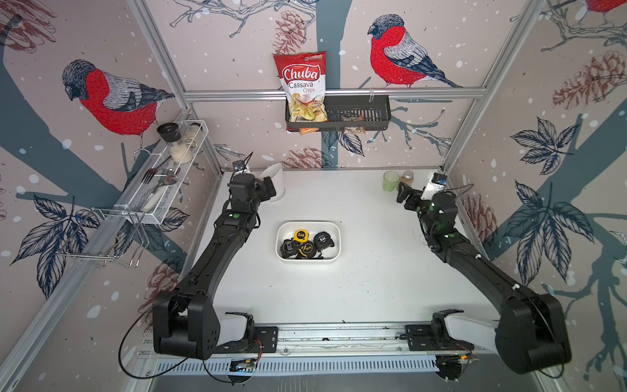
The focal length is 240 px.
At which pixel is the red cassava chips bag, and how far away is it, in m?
(304, 77), 0.830 m
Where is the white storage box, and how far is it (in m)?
(285, 230), 0.955 m
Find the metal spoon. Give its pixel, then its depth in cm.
(170, 179), 72.1 cm
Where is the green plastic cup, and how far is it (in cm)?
(391, 178), 114.0 cm
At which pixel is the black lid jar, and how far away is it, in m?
(181, 152), 0.793 m
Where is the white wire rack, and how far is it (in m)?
(148, 198), 0.705 m
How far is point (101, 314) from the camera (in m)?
0.607
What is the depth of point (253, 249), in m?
0.942
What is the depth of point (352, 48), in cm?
86.4
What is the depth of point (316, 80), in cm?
84.4
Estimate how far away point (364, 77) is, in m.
0.942
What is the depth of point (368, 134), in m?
1.159
